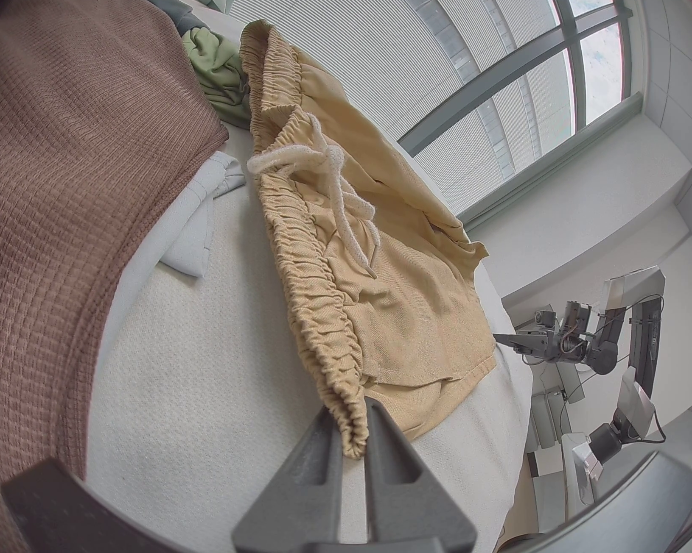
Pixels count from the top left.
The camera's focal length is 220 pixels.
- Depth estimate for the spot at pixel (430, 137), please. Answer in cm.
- 123.3 centimetres
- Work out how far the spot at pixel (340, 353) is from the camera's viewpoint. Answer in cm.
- 8.2 centimetres
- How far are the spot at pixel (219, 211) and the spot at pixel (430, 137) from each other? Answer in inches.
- 61.2 inches
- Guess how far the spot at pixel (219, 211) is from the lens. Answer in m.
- 0.101 metres
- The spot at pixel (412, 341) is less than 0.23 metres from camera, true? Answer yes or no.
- Yes
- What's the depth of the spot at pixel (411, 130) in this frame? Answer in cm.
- 125.2 centimetres
